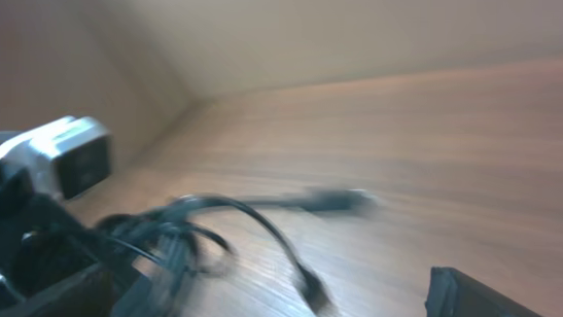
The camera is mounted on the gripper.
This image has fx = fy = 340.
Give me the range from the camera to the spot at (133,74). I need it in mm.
It's about 879 mm away.
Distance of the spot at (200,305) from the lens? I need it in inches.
The camera is 15.1 in from the spot at (200,305).
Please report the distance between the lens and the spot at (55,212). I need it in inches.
Its depth is about 6.8 in.
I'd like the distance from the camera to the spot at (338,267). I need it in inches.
Roughly 13.1 in.
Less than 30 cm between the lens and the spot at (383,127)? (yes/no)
No
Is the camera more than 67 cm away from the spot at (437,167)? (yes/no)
No
